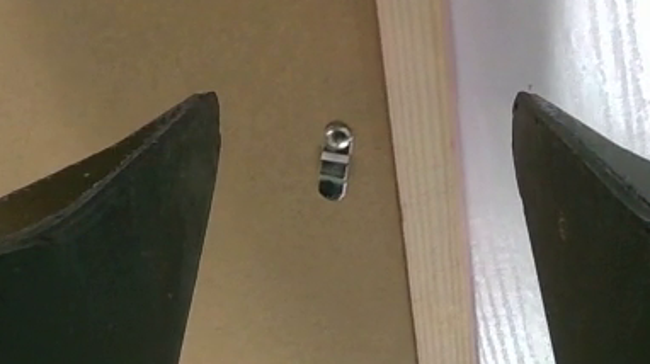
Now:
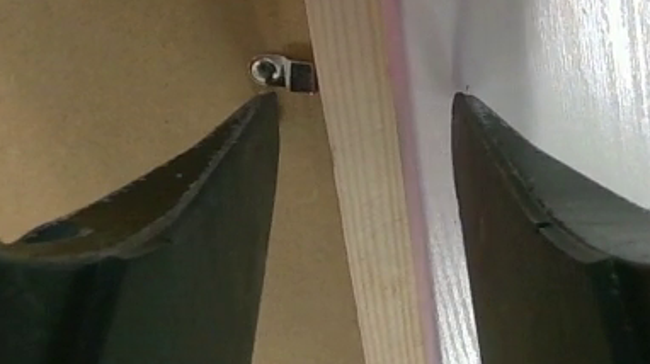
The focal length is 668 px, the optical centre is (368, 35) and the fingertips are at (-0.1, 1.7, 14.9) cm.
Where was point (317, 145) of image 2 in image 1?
[381, 200]
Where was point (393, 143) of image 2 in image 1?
[455, 200]
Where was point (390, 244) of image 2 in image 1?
[448, 284]
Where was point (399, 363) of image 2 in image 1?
out of view
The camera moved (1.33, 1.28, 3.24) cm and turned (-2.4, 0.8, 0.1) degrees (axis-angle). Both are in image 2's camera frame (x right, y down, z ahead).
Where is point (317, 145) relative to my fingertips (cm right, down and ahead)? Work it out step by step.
In image 1: (381, 200)
Lens distortion: small
Without the rotation = (381, 200) rotated by (2.4, -0.8, -0.1) degrees = (372, 171)
Shift in x = 372 - 317 = 55 px
Pixels from centre = 372 - 368 = 4 px
Depth = (focal length * move right - pixels from centre * move ahead) / shift = (668 * 1.33 - 4 * 3.24) / 55 = (888.44 - 12.96) / 55 = 875.48 / 55 = 15.9 cm
Right of the camera = (x - centre x) * depth / focal length = (317 - 368) * 15.9 / 668 = -1.2 cm
Down from the camera = (y - centre y) * depth / focal length = (145 - 35) * 15.9 / 668 = 2.6 cm
From the fingertips = (right, down, depth) - fingertips = (-1.2, 2.6, 15.9) - (-0.1, 1.7, 14.9) = (-1.1, 0.9, 1.0) cm
Between the fingers? maybe
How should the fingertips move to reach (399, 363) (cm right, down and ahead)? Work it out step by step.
In image 1: out of view, so can't triangulate
Estimated depth ~ 17.5 cm
Right of the camera = (x - centre x) * depth / focal length = (399 - 368) * 17.5 / 668 = 0.8 cm
Down from the camera = (y - centre y) * depth / focal length = (363 - 35) * 17.5 / 668 = 8.6 cm
From the fingertips = (right, down, depth) - fingertips = (0.8, 8.6, 17.5) - (-0.1, 1.7, 14.9) = (0.9, 6.9, 2.6) cm
Between the fingers? no
